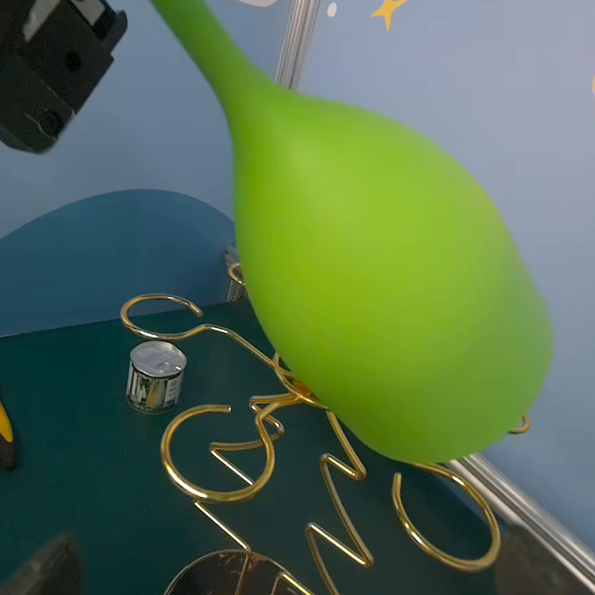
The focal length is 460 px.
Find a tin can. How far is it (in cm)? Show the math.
Location: (158, 362)
Edges: (128, 374), (182, 379)
Size in pixels = sqrt((182 - 128)**2 + (379 - 374)**2) = 54 px
Actual size ~ 7.2 cm
Distance from the camera = focal length * actual size / size in pixels = 460 * 7.2 / 54 = 61.3 cm
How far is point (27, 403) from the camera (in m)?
0.599
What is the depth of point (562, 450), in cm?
55.3
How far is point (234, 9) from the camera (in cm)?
73.7
